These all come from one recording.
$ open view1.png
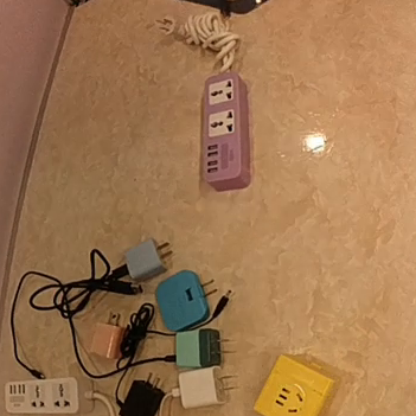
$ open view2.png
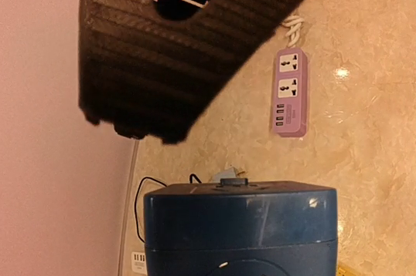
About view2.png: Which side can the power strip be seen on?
Right.
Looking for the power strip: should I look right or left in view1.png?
Left.
